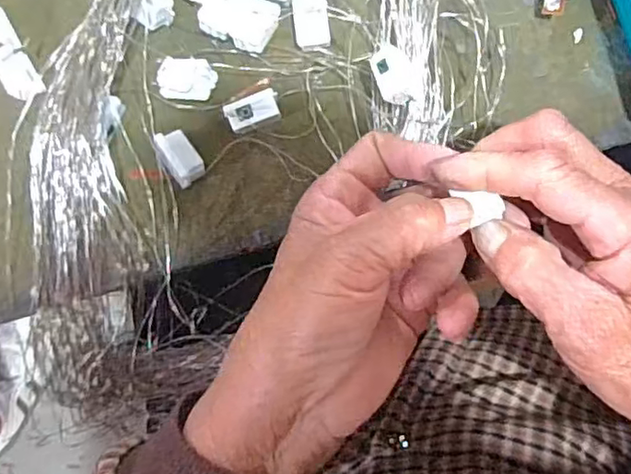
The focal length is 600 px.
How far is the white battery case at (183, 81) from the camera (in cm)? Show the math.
Endpoints: (156, 79), (218, 79)
Actual size ~ 3.2 cm
Size in the image = 218 - 156 = 62 px
Distance from the camera = focal length * actual size / size in the image = 600 * 3.2 / 62 = 31.0 cm
